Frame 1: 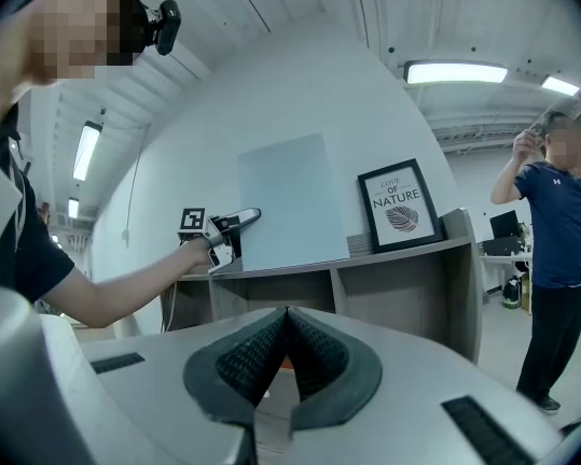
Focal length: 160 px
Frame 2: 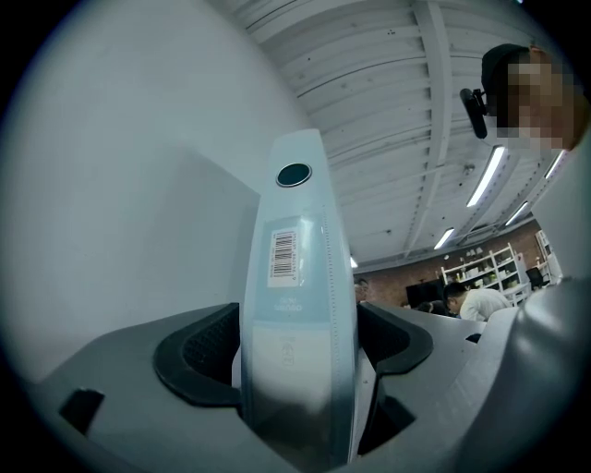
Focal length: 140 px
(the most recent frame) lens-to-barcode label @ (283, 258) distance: 7.6 centimetres
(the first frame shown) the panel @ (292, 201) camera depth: 36.7 centimetres
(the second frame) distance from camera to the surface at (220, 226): 13.8 centimetres
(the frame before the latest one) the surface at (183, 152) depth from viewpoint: 78.1 centimetres
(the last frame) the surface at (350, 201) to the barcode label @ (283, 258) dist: 226.7 centimetres
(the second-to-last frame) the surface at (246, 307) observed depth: 47.1 centimetres
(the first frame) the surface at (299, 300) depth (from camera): 42.1 centimetres
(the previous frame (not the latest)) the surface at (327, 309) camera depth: 39.0 centimetres
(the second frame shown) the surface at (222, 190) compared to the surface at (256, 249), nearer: The surface at (256, 249)
